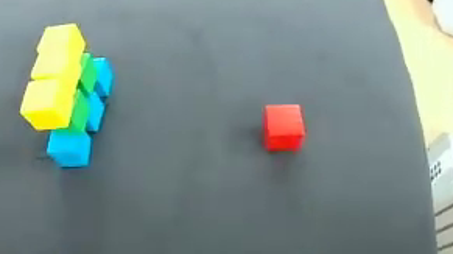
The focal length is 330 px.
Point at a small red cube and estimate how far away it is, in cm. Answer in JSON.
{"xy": [284, 125], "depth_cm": 26.7}
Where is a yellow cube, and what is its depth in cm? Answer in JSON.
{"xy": [49, 98], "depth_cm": 23.6}
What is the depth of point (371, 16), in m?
0.357
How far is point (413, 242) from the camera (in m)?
0.232
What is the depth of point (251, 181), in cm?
27.8
